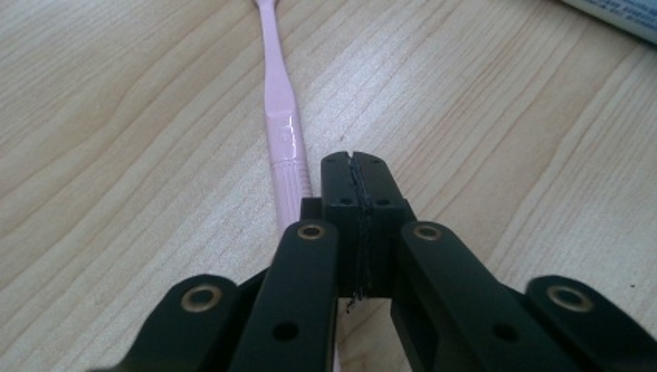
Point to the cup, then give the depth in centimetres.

I can't find the cup in this picture.

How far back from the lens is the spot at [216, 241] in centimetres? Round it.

Roughly 11cm.

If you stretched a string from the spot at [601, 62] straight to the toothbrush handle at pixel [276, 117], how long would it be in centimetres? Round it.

Roughly 14cm.

